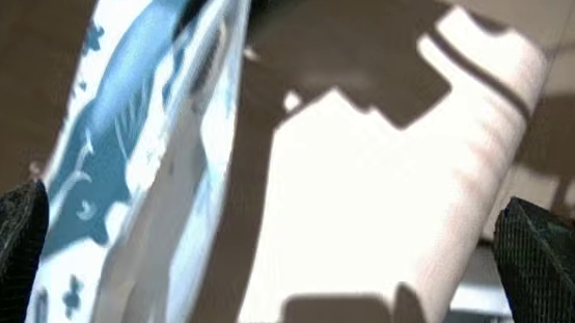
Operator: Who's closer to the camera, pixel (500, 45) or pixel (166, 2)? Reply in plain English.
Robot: Pretty sure it's pixel (166, 2).
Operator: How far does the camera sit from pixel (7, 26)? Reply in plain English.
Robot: 0.354 m, roughly.
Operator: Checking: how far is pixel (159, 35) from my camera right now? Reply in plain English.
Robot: Estimated at 0.237 m.
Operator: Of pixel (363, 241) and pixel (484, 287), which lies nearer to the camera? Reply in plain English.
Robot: Should be pixel (363, 241).
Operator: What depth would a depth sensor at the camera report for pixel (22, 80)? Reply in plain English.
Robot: Close to 0.346 m.
